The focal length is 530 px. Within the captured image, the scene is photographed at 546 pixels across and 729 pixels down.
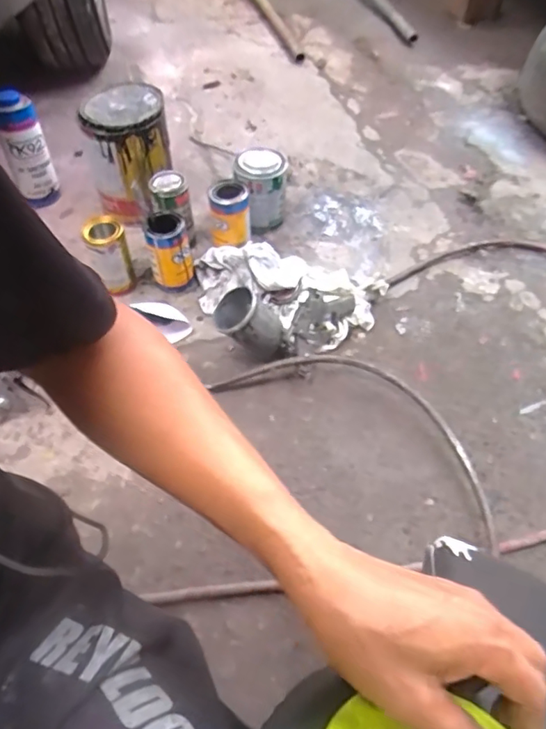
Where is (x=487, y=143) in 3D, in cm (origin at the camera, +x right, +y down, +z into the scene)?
(50.5, -52.3, 126.6)

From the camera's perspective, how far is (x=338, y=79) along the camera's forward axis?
1486 mm

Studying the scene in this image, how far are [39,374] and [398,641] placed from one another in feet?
0.900

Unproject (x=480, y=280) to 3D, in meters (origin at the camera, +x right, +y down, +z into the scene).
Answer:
(0.381, -0.153, 0.981)

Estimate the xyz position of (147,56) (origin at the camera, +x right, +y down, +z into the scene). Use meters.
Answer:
(-0.364, -0.893, 1.538)

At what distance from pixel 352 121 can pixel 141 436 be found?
1.153 metres

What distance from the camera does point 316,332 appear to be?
0.878 m

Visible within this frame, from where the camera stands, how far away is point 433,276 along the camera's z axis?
993 mm

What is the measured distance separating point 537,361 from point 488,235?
0.285 metres

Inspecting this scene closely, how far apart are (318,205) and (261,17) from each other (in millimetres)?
953

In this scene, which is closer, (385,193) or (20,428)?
(20,428)

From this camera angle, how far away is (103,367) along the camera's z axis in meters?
0.333

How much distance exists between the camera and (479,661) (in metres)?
0.270

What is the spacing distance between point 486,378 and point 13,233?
78.7cm

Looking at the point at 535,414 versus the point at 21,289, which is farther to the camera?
the point at 535,414

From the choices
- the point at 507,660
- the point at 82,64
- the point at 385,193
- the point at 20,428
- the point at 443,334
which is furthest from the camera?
the point at 82,64

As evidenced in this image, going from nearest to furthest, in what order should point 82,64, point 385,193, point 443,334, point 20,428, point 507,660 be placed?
point 507,660, point 20,428, point 443,334, point 385,193, point 82,64

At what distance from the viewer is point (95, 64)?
140.1 centimetres

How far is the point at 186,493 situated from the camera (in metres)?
0.334

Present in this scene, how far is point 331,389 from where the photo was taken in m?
0.858

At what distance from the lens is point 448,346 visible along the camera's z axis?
900 millimetres

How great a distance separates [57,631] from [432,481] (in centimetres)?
57.1

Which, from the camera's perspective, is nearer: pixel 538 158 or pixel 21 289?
pixel 21 289
